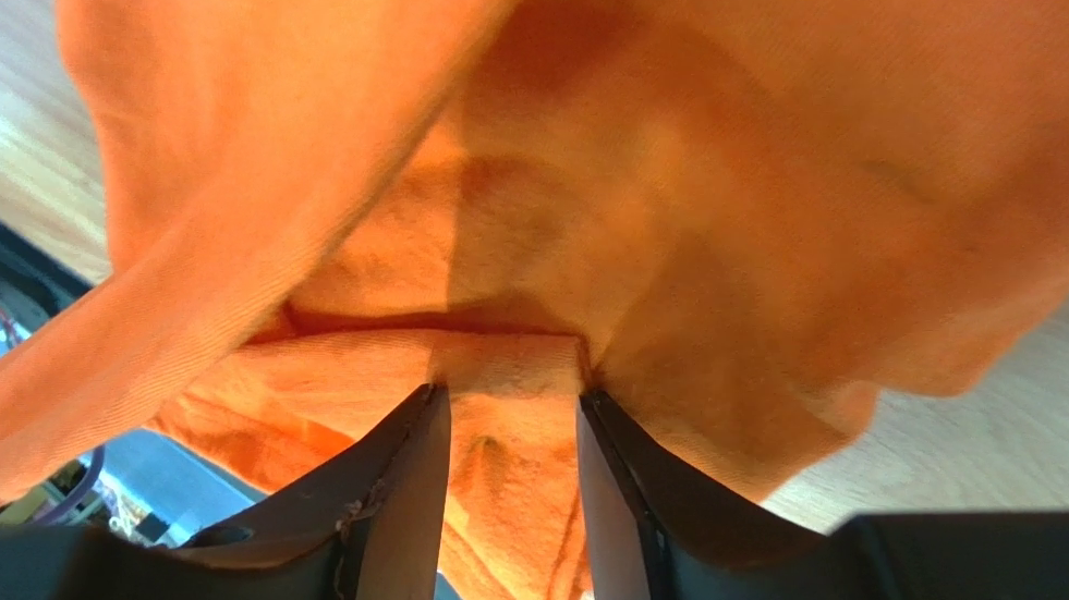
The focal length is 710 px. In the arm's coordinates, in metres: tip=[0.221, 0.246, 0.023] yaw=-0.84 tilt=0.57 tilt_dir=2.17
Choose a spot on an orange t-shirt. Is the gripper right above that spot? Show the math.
Orange t-shirt: pixel (519, 487)
Where the gripper would land: (509, 402)
Error right in the picture ~ 0.005 m
Error up in the picture ~ -0.025 m
Picture right, in the arm's axes = (cos(yaw), sin(yaw)) = (cos(-0.84), sin(-0.84)) = (0.667, -0.745)
Picture up, in the arm's axes = (-sin(yaw), cos(yaw)) = (0.745, 0.667)
Move = error right * picture right + error up * picture up = 0.005 * (0.667, -0.745) + (-0.025) * (0.745, 0.667) = (-0.015, -0.020) m
New position = tip + move = (0.221, 0.246) + (-0.015, -0.020) = (0.206, 0.226) m
Length of the move = sqrt((-0.015)**2 + (-0.020)**2) = 0.025 m
Lined up (within 0.02 m)? 0.025 >= 0.02, so no
